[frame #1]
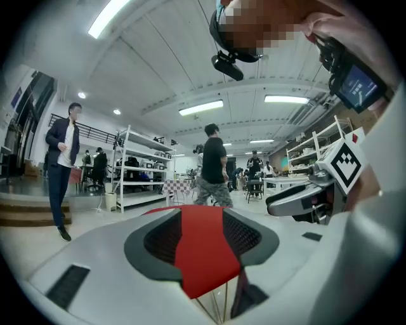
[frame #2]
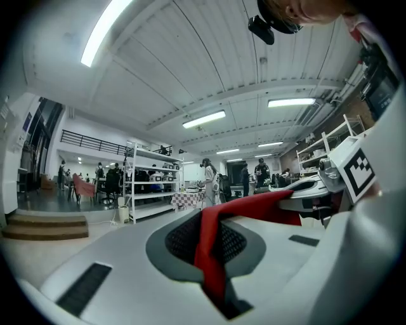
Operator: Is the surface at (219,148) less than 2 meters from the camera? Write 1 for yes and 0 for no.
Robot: 0
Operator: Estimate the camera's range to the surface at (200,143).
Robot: 4.61 meters
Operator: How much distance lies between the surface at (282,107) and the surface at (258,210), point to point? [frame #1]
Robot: 3.30 meters
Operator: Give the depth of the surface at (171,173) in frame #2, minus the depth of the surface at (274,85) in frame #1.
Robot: 2.32 meters
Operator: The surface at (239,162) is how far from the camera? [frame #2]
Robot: 5.51 meters
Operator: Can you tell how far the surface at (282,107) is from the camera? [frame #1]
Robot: 2.37 meters
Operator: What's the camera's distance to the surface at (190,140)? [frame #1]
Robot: 5.37 meters
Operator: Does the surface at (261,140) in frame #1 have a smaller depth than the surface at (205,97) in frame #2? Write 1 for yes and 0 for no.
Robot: 0
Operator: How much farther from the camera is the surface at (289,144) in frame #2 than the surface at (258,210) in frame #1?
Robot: 2.17 meters
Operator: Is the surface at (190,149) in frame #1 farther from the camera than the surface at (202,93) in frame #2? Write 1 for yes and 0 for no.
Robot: 1
